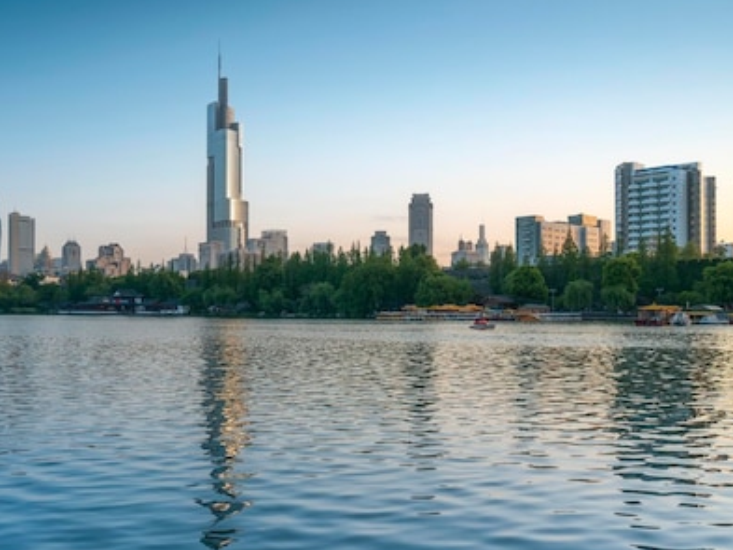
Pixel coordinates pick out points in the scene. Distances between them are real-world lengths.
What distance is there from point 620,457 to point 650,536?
8.55 metres

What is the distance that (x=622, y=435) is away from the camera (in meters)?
29.0

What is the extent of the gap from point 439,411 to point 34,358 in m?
40.4

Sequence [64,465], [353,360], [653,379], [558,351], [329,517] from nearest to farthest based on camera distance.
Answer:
[329,517] → [64,465] → [653,379] → [353,360] → [558,351]

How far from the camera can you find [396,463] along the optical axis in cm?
2337

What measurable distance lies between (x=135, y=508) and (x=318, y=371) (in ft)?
117

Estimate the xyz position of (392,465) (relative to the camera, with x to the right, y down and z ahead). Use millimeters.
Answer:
(656, 4861, 23080)

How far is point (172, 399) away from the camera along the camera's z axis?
38307 mm

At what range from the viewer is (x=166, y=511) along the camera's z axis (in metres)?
17.6

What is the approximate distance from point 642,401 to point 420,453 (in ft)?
56.1

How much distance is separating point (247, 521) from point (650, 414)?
70.9ft

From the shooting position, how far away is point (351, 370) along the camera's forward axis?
55169 mm

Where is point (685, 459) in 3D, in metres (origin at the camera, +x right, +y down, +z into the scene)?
(8.41, 4.92, 24.74)

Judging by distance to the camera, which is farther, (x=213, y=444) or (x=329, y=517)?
(x=213, y=444)

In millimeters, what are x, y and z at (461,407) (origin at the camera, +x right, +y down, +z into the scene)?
(3734, 5261, 36156)

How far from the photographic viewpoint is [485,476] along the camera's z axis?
21.7 metres

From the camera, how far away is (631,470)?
74.9 ft

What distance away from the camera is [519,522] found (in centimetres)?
1719

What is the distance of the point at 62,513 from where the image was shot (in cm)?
1718

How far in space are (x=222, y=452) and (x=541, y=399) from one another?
18.4m

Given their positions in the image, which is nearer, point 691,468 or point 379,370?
point 691,468

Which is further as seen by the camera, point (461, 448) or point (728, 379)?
point (728, 379)

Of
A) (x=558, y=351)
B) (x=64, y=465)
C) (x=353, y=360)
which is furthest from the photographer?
(x=558, y=351)
